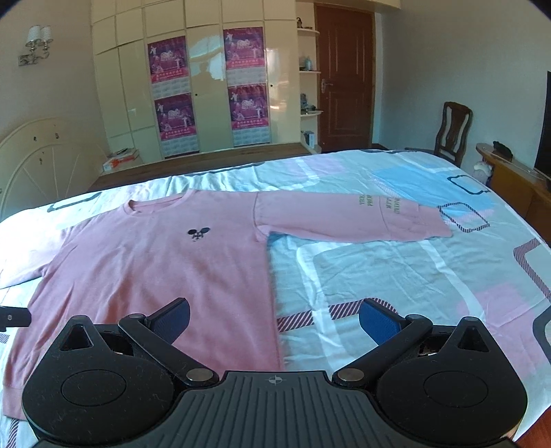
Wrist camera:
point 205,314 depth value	0.331 meters
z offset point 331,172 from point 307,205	0.136 meters
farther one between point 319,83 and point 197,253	point 319,83
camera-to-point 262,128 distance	2.563 meters
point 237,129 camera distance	2.506 meters
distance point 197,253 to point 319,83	3.148 meters
